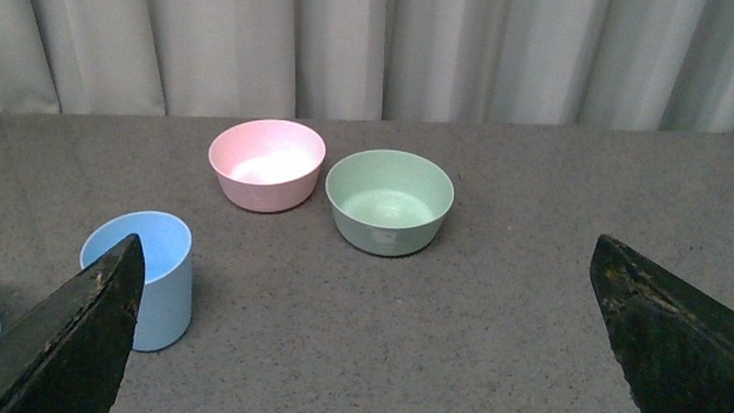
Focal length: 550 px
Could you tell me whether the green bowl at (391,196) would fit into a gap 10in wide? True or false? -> True.
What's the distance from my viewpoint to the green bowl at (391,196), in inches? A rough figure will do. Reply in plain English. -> Measured from the camera, the green bowl at (391,196) is 22in away.
